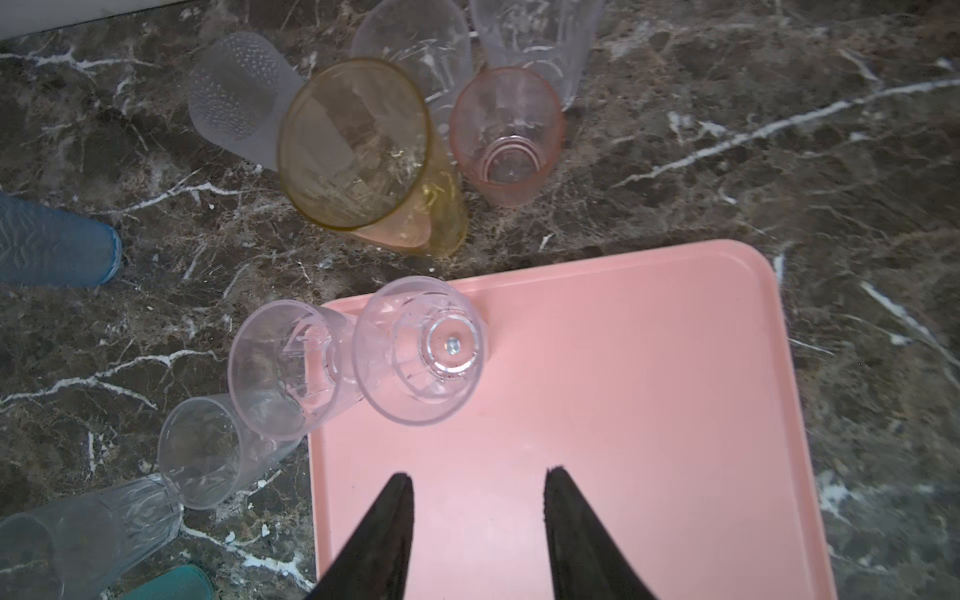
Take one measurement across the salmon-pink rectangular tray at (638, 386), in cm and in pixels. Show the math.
Physical size ≈ 38.2 cm
Opposite edges: (310, 448), (801, 418)
Size in the image = √((801 − 310)² + (448 − 418)²) = 492 px
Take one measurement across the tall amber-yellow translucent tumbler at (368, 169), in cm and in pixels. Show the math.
Physical size ≈ 8.1 cm
Opposite edges: (293, 203), (439, 139)
Size in the image = √((439 − 293)² + (203 − 139)²) = 159 px
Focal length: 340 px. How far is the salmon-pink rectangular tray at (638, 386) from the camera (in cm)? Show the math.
Distance from the camera = focal length × physical size / size in the image = 340 × 38.2 / 492 = 26.4 cm
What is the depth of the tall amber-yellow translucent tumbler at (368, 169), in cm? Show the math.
Distance from the camera = focal length × physical size / size in the image = 340 × 8.1 / 159 = 17.3 cm
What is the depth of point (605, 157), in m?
0.281
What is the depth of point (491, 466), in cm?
27.6
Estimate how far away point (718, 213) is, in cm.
26.2
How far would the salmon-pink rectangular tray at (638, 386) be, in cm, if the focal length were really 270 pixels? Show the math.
Distance from the camera = focal length × physical size / size in the image = 270 × 38.2 / 492 = 21.0 cm
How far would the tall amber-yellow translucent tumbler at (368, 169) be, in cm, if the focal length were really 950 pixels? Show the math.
Distance from the camera = focal length × physical size / size in the image = 950 × 8.1 / 159 = 48.4 cm
